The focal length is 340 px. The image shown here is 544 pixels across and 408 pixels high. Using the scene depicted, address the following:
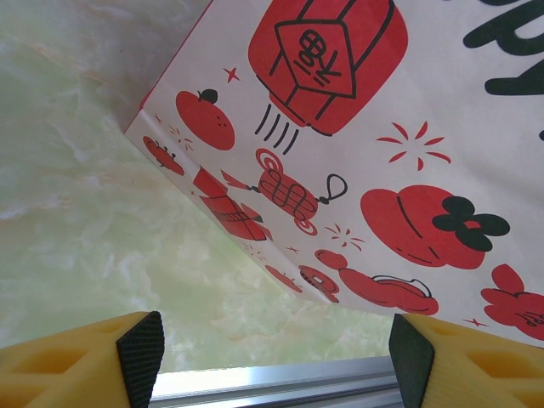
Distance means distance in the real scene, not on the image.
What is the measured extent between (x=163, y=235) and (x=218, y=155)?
10.0cm

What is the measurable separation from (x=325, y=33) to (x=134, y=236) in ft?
0.670

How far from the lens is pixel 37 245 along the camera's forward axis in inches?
8.43

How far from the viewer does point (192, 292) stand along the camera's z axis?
26.9cm

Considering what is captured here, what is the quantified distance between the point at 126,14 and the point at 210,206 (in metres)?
0.169

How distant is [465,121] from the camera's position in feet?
0.319

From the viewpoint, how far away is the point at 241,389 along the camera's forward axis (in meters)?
0.285

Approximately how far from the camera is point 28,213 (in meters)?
0.213

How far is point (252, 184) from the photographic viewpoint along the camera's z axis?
0.198m

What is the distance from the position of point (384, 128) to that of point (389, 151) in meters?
0.010

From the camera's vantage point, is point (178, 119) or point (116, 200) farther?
point (116, 200)

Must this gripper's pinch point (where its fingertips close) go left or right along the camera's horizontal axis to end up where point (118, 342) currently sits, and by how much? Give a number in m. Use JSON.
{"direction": "left", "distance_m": 0.034}

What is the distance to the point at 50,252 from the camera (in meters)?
0.218

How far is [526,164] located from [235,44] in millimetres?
105

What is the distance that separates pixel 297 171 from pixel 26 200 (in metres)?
0.179

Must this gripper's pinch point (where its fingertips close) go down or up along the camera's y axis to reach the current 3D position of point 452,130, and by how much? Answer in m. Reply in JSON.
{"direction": "up", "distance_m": 0.052}

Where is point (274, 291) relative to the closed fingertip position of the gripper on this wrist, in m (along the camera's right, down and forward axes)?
(0.002, 0.052, 0.219)

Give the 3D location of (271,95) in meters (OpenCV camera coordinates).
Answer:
(0.000, -0.044, 0.136)

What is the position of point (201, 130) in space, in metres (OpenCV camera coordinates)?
(-0.040, -0.041, 0.186)

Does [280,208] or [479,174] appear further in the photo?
[280,208]

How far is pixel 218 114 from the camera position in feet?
0.543

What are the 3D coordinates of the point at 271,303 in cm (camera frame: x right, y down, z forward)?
(0.0, 9.2, 31.1)

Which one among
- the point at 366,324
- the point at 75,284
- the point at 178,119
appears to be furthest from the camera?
the point at 366,324

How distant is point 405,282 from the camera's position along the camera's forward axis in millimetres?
184

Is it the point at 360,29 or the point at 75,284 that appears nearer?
the point at 360,29

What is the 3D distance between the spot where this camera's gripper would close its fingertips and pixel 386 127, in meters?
0.071

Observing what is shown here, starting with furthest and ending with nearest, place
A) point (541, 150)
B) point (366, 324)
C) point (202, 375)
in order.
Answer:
point (366, 324)
point (202, 375)
point (541, 150)
